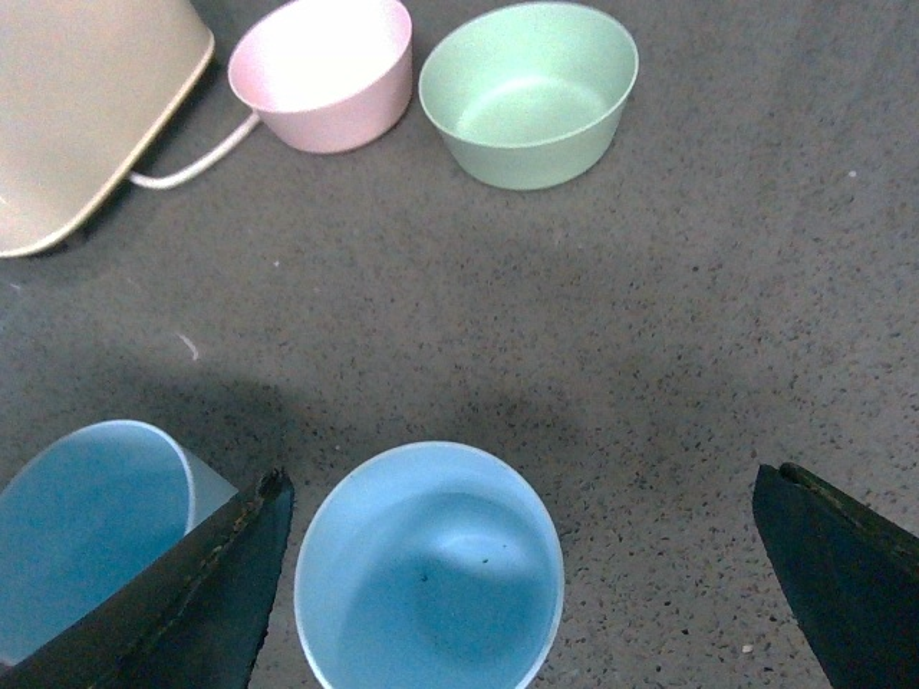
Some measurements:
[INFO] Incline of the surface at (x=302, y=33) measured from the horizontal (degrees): 64
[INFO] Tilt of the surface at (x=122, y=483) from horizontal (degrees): 75
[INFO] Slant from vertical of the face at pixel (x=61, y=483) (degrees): 13
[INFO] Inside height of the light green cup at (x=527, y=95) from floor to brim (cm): 4.1
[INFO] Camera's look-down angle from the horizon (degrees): 60
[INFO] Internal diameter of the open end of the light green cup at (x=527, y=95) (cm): 11.0
